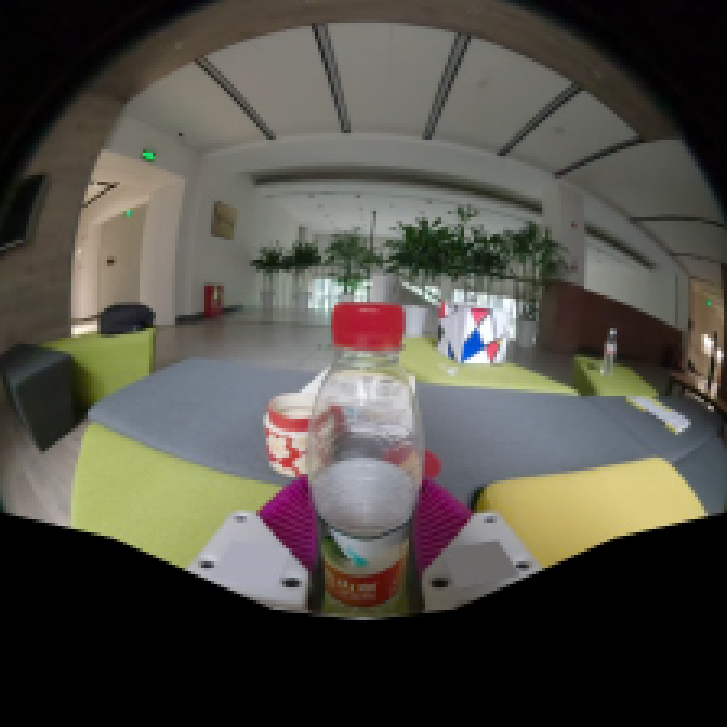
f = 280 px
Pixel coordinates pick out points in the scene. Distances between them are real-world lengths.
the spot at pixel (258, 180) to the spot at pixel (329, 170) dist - 1.66 meters
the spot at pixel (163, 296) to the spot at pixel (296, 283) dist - 3.36 meters
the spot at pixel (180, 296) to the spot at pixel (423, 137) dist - 4.62 meters
